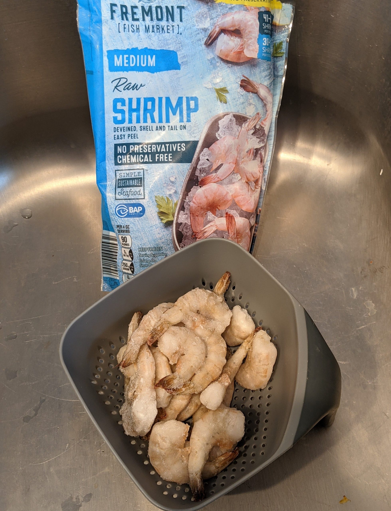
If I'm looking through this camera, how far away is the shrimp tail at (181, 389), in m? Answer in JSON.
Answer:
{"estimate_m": 0.346}
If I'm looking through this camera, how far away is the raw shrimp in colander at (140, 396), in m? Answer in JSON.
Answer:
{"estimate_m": 0.340}
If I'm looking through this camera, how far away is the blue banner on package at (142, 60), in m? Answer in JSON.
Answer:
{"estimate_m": 0.397}
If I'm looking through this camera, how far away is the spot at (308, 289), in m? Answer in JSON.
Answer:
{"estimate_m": 0.460}
